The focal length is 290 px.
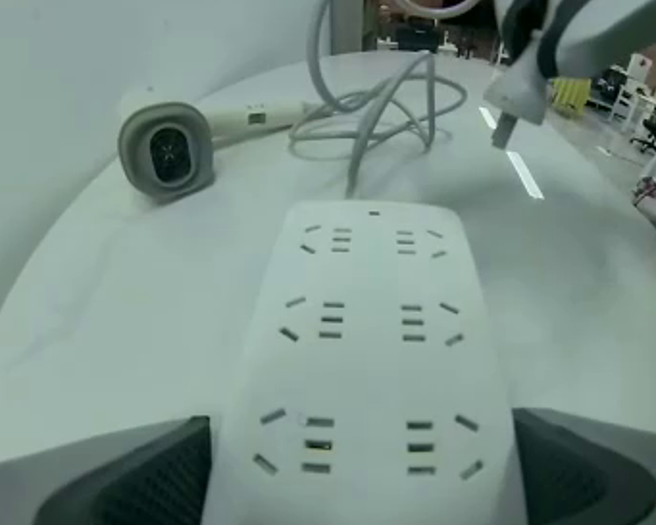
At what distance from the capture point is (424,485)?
0.218 feet

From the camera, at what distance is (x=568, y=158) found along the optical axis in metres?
0.253

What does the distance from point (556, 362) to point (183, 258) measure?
214 millimetres

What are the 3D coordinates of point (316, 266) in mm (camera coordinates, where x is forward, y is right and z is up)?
(115, -5, -1)

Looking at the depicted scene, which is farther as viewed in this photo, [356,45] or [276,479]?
[356,45]

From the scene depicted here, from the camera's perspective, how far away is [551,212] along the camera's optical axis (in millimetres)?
185

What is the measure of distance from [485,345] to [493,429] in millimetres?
30

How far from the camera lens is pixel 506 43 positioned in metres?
0.088

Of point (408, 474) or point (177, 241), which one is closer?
point (408, 474)

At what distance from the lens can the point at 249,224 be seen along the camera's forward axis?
19.3cm

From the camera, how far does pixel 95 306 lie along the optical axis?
154mm

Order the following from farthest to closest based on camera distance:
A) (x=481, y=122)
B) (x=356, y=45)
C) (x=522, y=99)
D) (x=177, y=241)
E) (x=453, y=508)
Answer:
(x=356, y=45) → (x=481, y=122) → (x=177, y=241) → (x=522, y=99) → (x=453, y=508)

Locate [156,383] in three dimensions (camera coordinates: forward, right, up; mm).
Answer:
(120, -81, -55)

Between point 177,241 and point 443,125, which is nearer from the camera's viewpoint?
point 177,241

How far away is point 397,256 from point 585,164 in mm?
313

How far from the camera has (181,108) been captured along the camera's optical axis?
188mm

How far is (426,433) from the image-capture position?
0.252 feet

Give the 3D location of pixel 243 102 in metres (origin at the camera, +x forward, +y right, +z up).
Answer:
(0.382, -0.122, 0.224)

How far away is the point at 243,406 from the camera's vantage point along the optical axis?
0.088 meters

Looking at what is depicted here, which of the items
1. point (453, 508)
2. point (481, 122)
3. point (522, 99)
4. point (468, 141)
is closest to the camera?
point (453, 508)

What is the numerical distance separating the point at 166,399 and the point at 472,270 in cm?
14.3

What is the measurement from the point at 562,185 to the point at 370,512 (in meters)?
0.289
